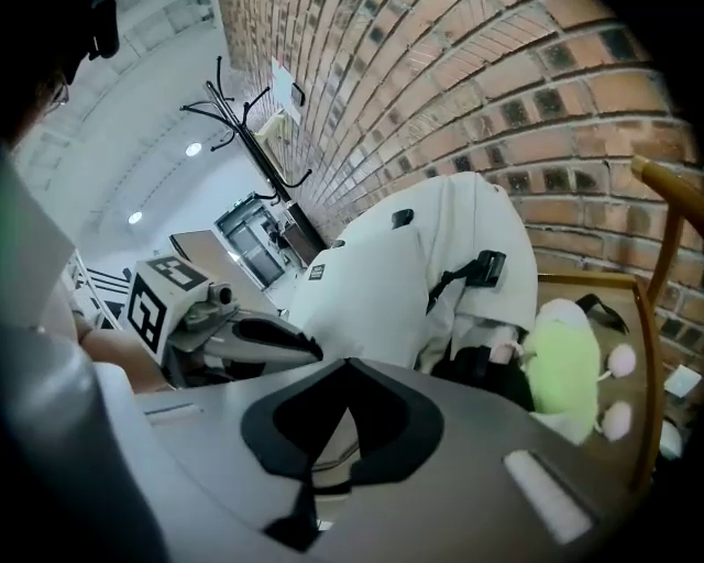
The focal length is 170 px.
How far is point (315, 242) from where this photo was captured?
630 millimetres

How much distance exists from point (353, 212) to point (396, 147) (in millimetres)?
590

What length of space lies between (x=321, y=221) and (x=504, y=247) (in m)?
1.897

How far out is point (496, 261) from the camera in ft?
0.371

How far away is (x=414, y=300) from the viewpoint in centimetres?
14.4

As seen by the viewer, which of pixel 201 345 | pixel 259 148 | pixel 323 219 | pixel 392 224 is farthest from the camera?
pixel 323 219

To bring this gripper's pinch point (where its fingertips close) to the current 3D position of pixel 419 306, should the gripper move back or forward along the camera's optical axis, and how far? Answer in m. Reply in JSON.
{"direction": "forward", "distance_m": 0.033}

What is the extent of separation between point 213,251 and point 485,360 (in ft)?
8.980

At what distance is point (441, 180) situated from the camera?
18.1 cm

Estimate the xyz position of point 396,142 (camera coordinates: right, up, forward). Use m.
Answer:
(0.126, 0.384, 0.376)

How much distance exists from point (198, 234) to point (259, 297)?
126.0 centimetres

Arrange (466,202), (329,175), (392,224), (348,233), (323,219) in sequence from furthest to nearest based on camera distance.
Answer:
(323,219)
(329,175)
(348,233)
(392,224)
(466,202)

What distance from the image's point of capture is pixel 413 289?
14.9 cm

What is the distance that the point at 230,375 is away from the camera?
0.370 ft

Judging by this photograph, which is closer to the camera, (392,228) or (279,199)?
(392,228)

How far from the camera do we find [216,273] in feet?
5.718

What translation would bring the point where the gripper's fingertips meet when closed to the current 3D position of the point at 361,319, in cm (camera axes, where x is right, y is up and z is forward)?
(1.8, 1.0, 7.0)

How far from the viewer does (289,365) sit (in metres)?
0.128

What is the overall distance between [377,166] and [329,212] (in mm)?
938

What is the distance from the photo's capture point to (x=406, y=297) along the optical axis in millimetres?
150

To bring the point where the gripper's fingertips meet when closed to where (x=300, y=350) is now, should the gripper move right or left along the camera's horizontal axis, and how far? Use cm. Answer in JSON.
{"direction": "left", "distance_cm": 3.9}

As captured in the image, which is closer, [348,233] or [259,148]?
[348,233]

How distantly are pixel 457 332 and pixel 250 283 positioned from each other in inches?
110.31

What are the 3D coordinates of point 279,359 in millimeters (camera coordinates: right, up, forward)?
(-59, -66, 124)

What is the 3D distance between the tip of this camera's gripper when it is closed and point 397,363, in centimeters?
5.7

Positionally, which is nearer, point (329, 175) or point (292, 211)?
point (292, 211)

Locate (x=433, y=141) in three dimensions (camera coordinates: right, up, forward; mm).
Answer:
(190, 319, 292)
